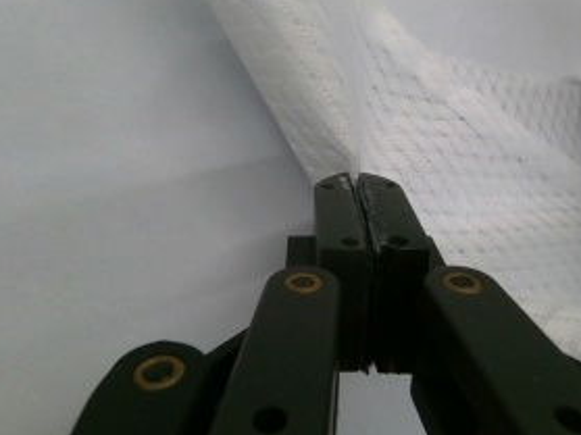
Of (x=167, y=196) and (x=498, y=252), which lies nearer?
(x=167, y=196)

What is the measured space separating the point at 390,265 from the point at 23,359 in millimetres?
74

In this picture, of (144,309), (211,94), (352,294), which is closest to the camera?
(352,294)

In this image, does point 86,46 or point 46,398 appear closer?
point 46,398

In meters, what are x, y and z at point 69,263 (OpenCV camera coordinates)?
(-0.048, 0.010, 0.100)

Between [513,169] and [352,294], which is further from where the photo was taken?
[513,169]

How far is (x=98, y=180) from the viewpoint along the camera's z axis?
10.7cm

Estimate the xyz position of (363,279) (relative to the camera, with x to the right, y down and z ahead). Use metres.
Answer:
(0.013, 0.011, 0.078)

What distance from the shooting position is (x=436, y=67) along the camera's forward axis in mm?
146

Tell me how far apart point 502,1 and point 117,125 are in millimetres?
164

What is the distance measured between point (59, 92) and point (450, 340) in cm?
10.3

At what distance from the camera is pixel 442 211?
0.132 metres

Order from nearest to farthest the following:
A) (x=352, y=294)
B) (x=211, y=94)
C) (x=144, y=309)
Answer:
1. (x=352, y=294)
2. (x=144, y=309)
3. (x=211, y=94)

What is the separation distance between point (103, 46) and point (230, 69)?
0.033 m

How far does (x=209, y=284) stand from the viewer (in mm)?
109

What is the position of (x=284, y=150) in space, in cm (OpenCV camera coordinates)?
(-0.1, -1.6, 10.8)

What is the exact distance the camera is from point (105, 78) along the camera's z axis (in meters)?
0.115

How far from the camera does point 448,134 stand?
5.50 inches

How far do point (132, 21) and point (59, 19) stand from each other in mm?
18

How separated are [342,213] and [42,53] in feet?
0.277

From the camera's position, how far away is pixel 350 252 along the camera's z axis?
7.7cm

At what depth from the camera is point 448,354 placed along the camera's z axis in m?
0.062

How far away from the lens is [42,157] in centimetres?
10.4
